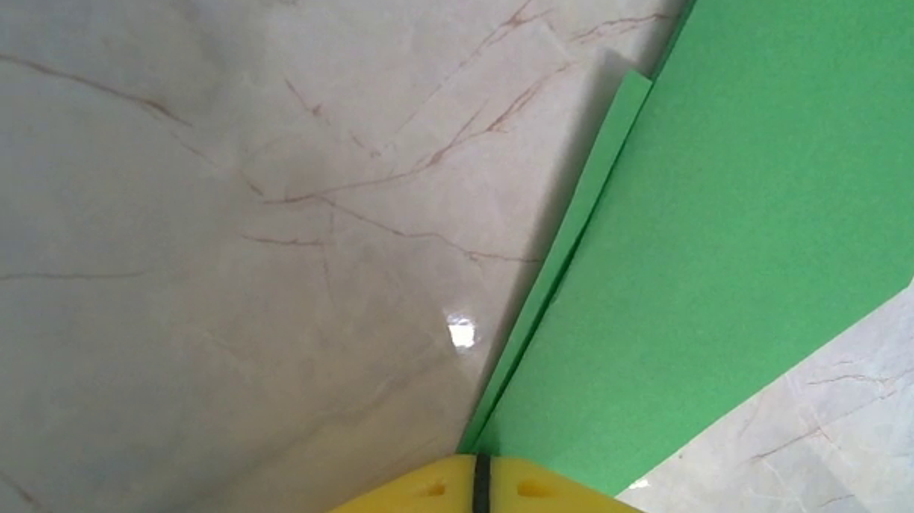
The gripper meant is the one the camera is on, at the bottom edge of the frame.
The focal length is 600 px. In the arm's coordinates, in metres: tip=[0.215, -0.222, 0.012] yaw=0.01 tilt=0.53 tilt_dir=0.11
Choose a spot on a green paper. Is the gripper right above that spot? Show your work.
Green paper: pixel (633, 90)
Spot straight below the gripper: (475, 485)
Error right in the picture ≈ 0.024 m
Error up in the picture ≈ 0.059 m
Picture right, in the arm's axes = (cos(yaw), sin(yaw)) = (cos(0.01), sin(0.01)) = (1.000, 0.010)
Picture up, in the arm's axes = (-sin(yaw), cos(yaw)) = (-0.010, 1.000)
Move = error right × picture right + error up × picture up = 0.024 × (1.000, 0.010) + 0.059 × (-0.010, 1.000) = (0.023, 0.059) m
Goal = tip + move = (0.215, -0.222) + (0.023, 0.059) = (0.238, -0.163) m
Length of the move = √(0.023² + 0.059²) = 0.063 m
Lined up (within 0.02 m)? 0.063 ≥ 0.02, so no
